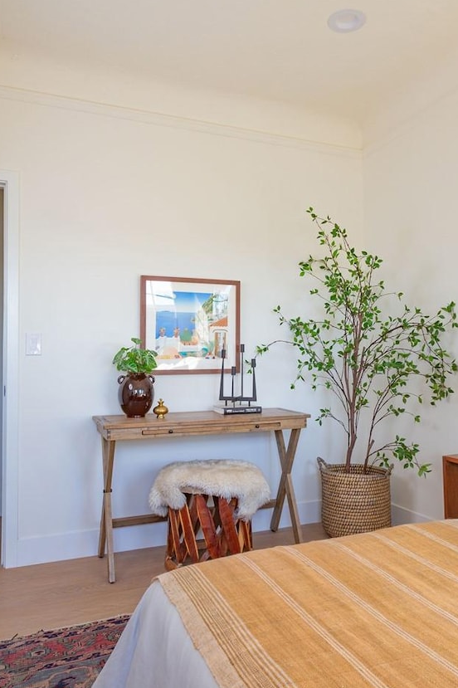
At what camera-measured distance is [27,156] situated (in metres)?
3.05

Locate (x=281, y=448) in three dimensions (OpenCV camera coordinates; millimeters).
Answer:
(325, 640, 3365)

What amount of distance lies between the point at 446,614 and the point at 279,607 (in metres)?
0.32

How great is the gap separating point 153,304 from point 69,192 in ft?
2.60

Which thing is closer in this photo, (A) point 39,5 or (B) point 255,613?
(B) point 255,613

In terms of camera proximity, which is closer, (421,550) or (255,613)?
(255,613)

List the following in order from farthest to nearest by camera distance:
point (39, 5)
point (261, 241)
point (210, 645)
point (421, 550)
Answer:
point (261, 241), point (39, 5), point (421, 550), point (210, 645)

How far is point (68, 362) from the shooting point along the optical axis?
3130mm

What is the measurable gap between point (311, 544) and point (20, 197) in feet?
8.12

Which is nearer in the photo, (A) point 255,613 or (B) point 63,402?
(A) point 255,613

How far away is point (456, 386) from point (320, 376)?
950 mm

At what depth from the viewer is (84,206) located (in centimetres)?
316

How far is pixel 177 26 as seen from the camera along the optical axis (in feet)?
8.88

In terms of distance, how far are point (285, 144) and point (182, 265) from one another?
1.14 metres

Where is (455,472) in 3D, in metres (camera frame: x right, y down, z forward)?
(1.04, 0.59, 2.49)

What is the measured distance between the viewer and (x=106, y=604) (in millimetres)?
2534

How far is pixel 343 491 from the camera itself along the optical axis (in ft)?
10.4

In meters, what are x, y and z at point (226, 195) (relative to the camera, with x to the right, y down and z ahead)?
(-0.01, -0.96, 3.50)

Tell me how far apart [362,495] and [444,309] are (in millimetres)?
1150

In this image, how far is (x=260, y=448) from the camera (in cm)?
357

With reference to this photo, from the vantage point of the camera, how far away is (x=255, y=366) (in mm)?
3544

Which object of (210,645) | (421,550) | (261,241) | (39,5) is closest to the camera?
(210,645)

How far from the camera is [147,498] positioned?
3.30m
